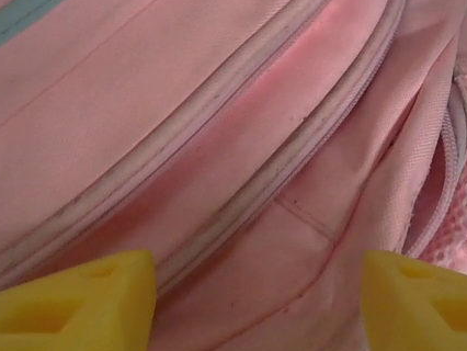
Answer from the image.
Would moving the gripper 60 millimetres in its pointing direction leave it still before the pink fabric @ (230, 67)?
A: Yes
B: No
B
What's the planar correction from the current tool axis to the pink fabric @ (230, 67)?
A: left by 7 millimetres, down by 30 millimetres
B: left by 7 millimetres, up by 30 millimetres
B
